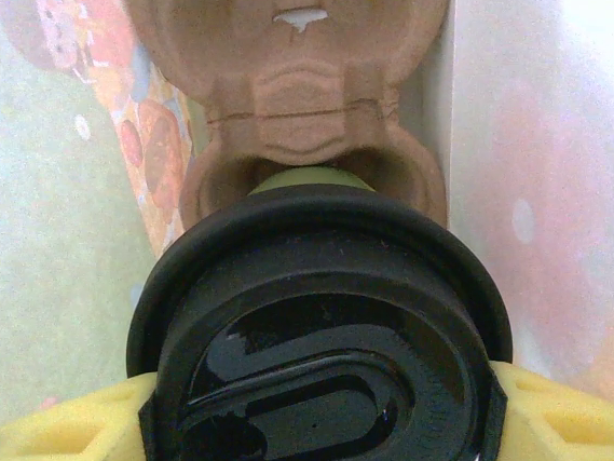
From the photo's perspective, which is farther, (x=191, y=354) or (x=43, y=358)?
(x=43, y=358)

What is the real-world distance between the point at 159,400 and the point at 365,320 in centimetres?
4.2

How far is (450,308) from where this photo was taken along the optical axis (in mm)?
75

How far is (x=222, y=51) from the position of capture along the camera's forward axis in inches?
6.18

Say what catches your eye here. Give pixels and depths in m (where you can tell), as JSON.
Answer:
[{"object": "brown pulp carrier", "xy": [290, 64]}, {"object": "coffee", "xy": [313, 338], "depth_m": 0.077}]

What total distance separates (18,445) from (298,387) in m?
0.045

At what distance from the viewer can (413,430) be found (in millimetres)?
84

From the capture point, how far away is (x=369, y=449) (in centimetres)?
8.5

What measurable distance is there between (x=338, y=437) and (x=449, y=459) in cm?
2.4

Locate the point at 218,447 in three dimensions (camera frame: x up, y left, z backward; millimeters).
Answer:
(-43, 17, -83)

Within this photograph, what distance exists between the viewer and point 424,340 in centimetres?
7.7

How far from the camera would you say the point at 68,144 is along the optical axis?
0.358ft

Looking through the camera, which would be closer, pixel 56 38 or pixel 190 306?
pixel 190 306

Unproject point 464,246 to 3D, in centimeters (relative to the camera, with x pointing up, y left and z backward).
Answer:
(-0.3, -3.3, -8.7)

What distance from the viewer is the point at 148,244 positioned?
14.2 centimetres

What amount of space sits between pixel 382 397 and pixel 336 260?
0.098 ft

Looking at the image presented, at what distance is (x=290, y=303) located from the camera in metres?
0.074
